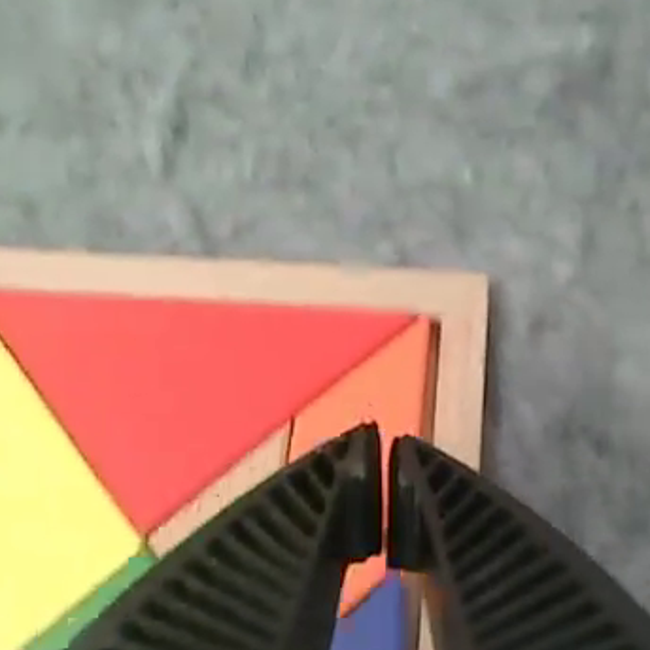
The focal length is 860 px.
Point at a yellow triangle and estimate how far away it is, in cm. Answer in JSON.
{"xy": [12, 531], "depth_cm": 16.5}
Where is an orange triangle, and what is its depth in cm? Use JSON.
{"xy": [386, 390], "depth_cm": 17.4}
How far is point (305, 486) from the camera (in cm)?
11.4
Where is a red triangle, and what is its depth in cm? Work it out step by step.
Pixel: (163, 390)
Edges: (183, 503), (193, 301)
Span in pixels = √((193 - 183)² + (503 - 301)²) = 202 px
Actual span ≈ 4.3 cm
Distance from the camera = focal length · actual span / span in pixels = 860 · 4.3 / 202 = 18.3 cm
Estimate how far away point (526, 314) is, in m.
0.19
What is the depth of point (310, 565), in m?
0.10
